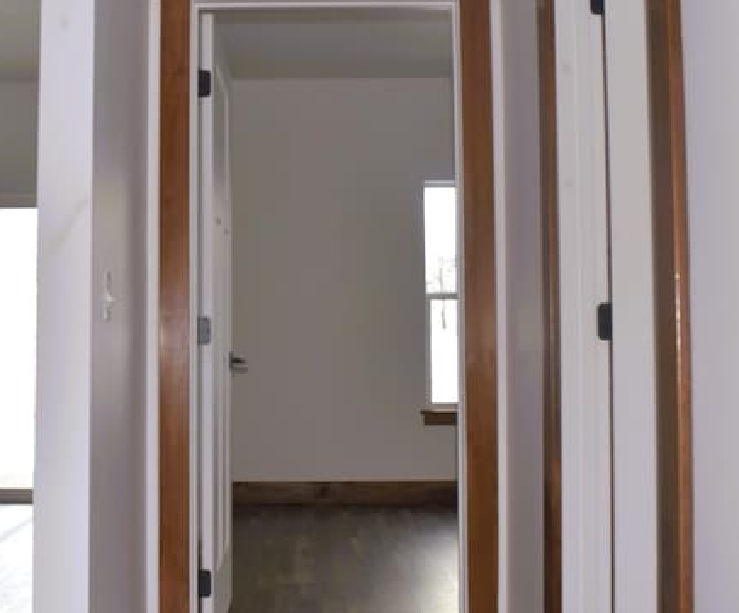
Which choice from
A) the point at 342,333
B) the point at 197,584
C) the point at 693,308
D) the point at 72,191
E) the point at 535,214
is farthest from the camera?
the point at 342,333

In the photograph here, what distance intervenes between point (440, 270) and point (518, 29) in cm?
351

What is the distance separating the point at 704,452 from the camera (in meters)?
1.47

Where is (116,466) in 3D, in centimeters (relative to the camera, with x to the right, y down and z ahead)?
(-62, 39, 233)

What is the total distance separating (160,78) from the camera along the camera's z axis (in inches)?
112

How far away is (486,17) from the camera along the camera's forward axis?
9.54 ft

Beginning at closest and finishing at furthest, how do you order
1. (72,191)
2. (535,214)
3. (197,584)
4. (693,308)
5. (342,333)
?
(693,308) < (72,191) < (535,214) < (197,584) < (342,333)

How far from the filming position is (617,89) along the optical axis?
89.5 inches

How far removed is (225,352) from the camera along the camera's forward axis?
346cm

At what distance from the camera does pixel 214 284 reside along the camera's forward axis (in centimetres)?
313

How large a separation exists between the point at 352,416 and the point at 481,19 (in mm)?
3507

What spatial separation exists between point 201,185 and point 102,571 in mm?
1298

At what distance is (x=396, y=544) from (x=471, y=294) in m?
2.32

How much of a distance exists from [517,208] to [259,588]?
206cm

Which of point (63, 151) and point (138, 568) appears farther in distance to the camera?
point (138, 568)

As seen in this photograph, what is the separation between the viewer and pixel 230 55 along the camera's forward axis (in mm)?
5409

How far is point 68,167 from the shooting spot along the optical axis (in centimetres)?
200

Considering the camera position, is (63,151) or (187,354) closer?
(63,151)

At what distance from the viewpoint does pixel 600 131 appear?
2281 mm

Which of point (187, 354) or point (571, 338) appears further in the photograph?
point (187, 354)

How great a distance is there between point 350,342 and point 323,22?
6.71 feet

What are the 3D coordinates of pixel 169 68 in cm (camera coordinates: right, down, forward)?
(-60, -72, 285)

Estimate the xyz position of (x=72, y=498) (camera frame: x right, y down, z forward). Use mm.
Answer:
(-623, 402, 1984)
